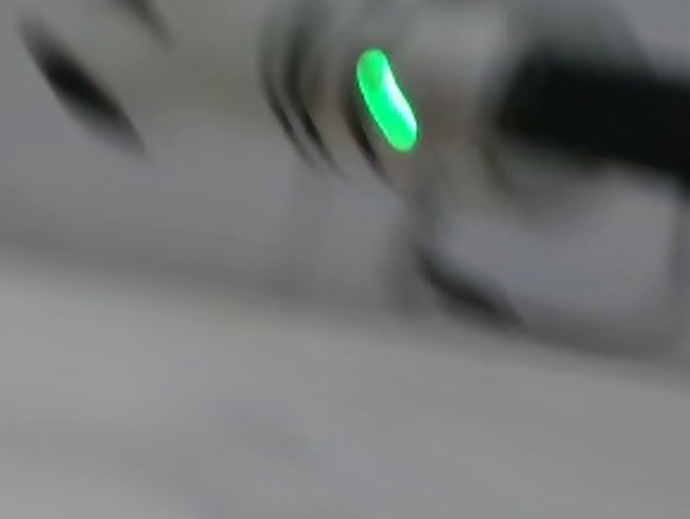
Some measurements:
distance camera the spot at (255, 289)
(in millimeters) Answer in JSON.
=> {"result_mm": 629}
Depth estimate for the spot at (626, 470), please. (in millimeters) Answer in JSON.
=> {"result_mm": 557}
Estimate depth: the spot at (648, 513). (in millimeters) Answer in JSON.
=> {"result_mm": 525}
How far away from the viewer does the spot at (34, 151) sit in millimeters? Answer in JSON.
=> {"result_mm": 597}
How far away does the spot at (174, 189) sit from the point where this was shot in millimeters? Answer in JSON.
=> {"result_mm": 614}
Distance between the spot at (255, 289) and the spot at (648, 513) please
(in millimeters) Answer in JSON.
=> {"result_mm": 199}
